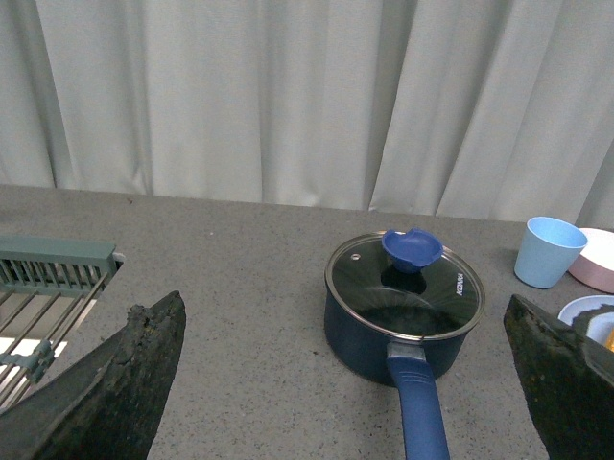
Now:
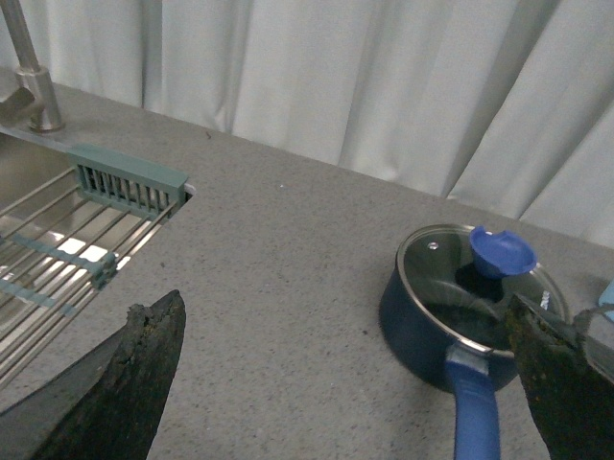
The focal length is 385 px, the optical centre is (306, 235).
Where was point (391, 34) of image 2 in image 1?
[280, 76]
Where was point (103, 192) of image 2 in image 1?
[26, 281]
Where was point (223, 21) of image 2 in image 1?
[120, 91]
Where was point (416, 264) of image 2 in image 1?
[344, 278]
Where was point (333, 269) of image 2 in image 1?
[274, 301]
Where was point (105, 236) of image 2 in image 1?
[36, 325]
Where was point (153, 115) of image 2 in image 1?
[68, 192]
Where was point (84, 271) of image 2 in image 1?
[18, 368]
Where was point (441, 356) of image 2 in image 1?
[384, 356]
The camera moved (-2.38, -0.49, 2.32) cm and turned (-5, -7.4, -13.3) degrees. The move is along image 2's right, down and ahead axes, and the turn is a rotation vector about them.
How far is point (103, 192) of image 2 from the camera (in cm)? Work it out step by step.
In image 1: (26, 281)
Lens distortion: small
Without the rotation = (26, 281) rotated by (5, 7.4, 13.3) degrees = (96, 190)
Parallax in x = 96 − 103 = -7 px, too small to triangulate
Depth ≈ 61.1 cm
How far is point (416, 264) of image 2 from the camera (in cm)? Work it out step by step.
In image 1: (344, 278)
Lens distortion: small
Without the rotation = (344, 278) rotated by (5, 7.4, 13.3) degrees = (387, 258)
Parallax in x = 387 − 416 = -29 px
Pixels from centre = 387 − 306 = 81 px
Depth = (focal length × move right − pixels from centre × move ahead) / parallax = (385 × (-2.38) − 81 × 2.32) / (-29) = (-916.3 − 187.92) / (-29) = -1104.22 / (-29) = 38.1 cm
